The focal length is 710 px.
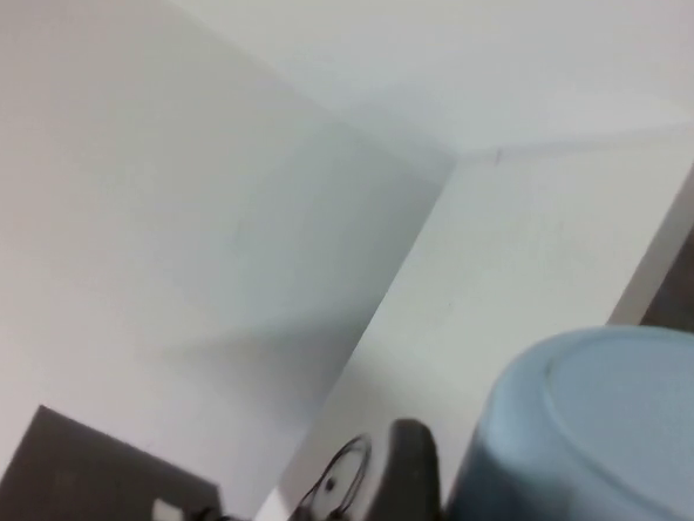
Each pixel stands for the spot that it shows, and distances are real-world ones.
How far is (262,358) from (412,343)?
327 mm

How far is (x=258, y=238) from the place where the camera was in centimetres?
125.0

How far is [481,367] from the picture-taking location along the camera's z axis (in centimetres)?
88.3

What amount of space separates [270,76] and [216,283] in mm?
367

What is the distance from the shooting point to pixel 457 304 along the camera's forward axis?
1022 millimetres

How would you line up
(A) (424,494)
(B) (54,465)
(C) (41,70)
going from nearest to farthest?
(A) (424,494), (B) (54,465), (C) (41,70)

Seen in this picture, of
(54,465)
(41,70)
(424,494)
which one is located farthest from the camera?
(41,70)

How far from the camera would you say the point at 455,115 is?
106.5 cm

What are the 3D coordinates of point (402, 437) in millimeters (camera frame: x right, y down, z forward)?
(8, 26, 104)

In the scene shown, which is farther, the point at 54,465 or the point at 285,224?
the point at 285,224

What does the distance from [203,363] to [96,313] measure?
0.200 meters

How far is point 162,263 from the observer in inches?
47.42

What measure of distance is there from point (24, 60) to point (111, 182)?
0.219 metres

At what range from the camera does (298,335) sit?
1.301 meters

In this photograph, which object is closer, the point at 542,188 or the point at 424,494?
the point at 424,494

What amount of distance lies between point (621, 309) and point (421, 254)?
52.8 cm

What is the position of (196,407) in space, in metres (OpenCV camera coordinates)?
(-0.270, 0.265, 1.264)

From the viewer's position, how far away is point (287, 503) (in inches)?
47.25

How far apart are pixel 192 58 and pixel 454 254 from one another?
1.741 ft

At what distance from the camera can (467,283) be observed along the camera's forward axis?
40.58 inches

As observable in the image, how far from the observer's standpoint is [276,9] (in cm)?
100.2

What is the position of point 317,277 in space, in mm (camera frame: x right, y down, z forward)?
(-55, 31, 1294)
